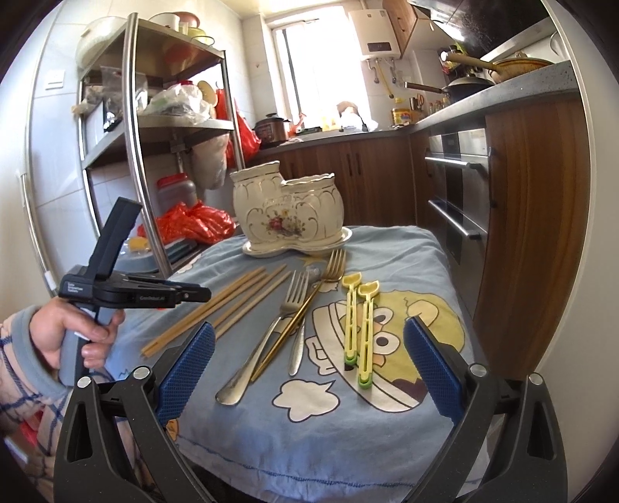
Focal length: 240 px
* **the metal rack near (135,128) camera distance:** 41.4 cm.
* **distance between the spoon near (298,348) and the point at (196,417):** 10.5 cm.
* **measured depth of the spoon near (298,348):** 19.4 cm.
